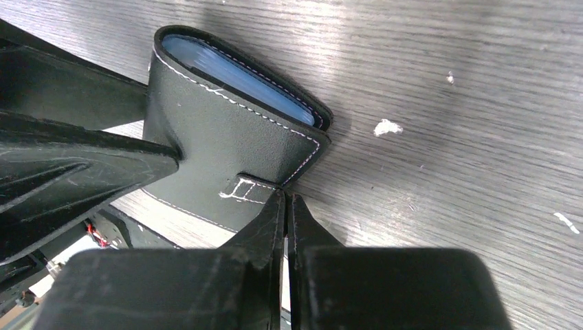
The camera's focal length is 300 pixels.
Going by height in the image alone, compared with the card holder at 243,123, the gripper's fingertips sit lower.
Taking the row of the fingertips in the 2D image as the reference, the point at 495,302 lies below it.
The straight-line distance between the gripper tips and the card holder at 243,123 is 4.9 centimeters.
